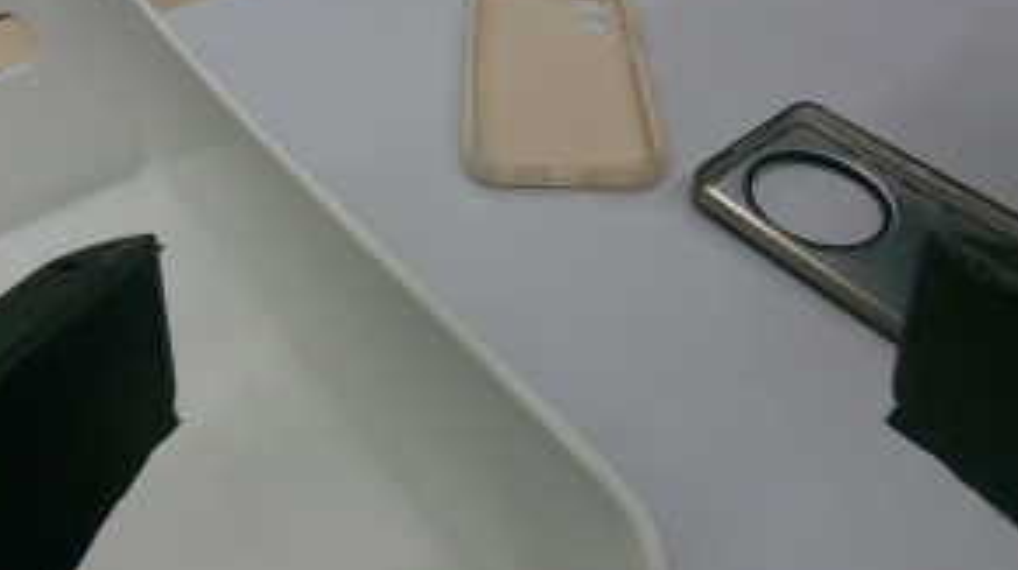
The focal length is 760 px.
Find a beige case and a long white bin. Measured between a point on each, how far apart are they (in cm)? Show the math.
Beige case: at (557, 96), depth ≈ 34.9 cm
Long white bin: at (372, 487), depth ≈ 20.9 cm
Offset across the image ≈ 14.4 cm
Depth offset = 34.9 − 20.9 = 14.0 cm
Total distance = √(offset across the image² + depth offset²) = √(14.4² + 14.0²) = 20.1 cm
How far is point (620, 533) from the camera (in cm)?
11.4
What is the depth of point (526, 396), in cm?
12.4
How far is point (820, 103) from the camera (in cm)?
34.7
